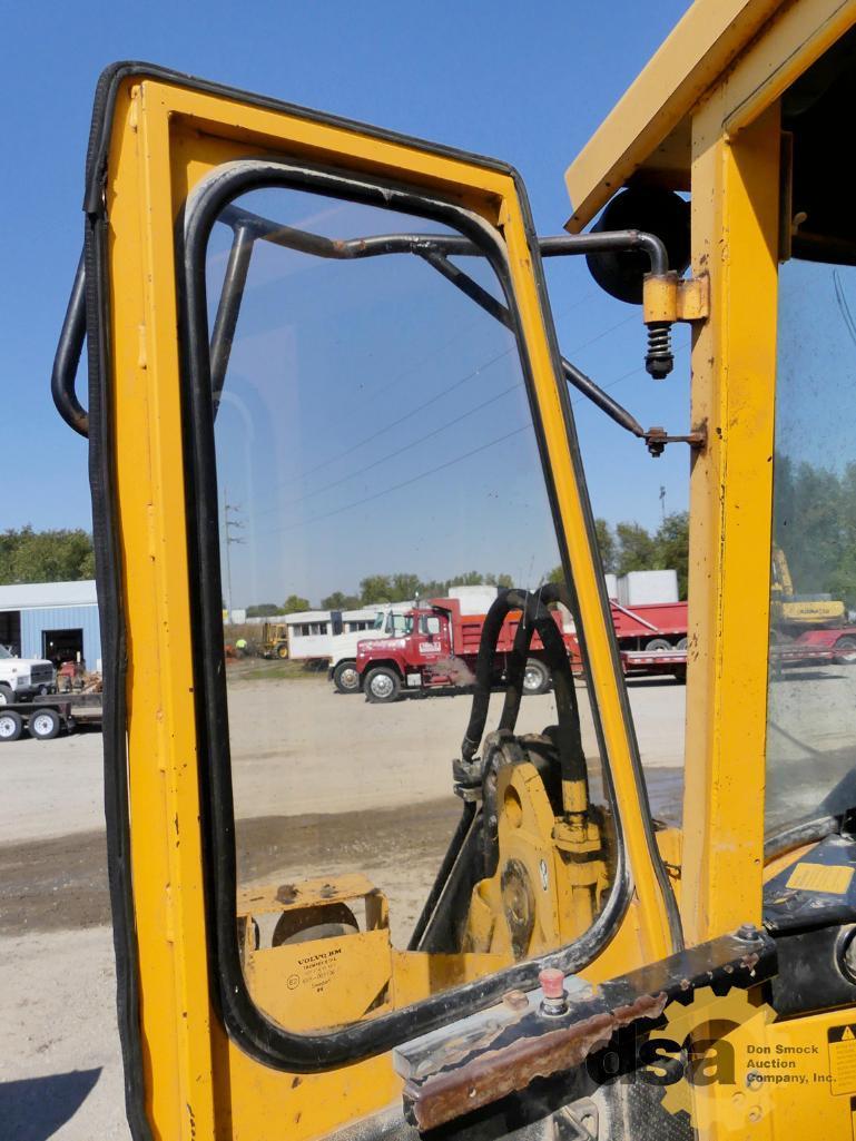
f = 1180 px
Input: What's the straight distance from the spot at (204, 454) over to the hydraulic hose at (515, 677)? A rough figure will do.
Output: Best guess: 1.0 m.
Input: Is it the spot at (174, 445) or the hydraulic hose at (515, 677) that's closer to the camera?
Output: Looks like the spot at (174, 445).
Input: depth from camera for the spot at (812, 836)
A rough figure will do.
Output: About 2.8 m from the camera.
